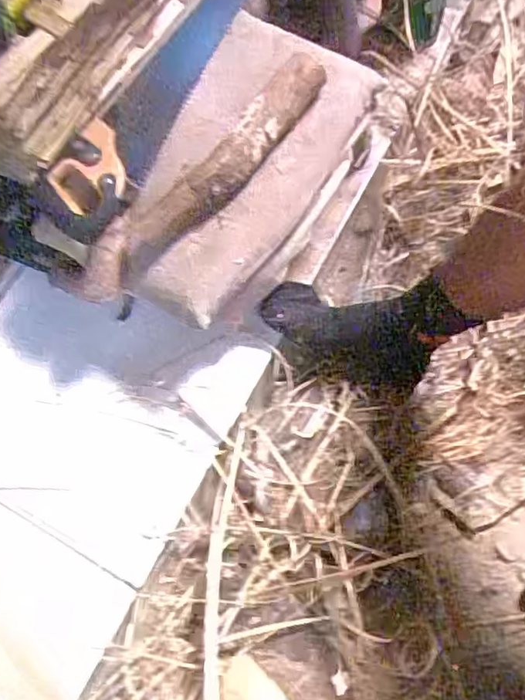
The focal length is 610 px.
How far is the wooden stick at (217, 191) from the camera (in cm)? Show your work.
Endpoints: (83, 295), (325, 70)
Actual span ~ 38.6 cm
Span in the image = sqrt((325 - 83)**2 + (295 - 70)**2) = 330 px
Depth = focal length * actual span / span in the image = 610 * 38.6 / 330 = 71.4 cm
